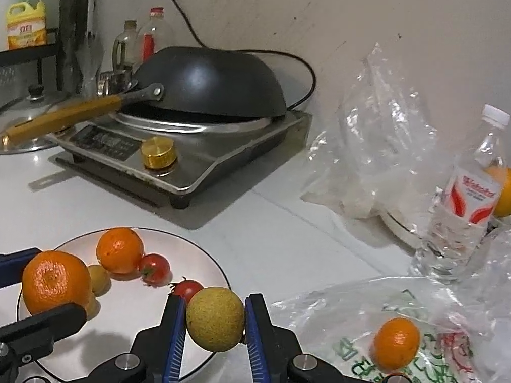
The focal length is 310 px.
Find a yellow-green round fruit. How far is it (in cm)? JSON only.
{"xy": [214, 318], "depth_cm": 11.1}
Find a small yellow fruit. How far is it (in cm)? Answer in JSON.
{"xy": [98, 278], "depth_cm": 25.3}
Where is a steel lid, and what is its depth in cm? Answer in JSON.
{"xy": [5, 117], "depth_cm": 56.5}
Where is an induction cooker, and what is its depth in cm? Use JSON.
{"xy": [179, 154], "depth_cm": 36.0}
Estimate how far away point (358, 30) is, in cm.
48.8
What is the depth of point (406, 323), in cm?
21.4
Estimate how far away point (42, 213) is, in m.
0.365
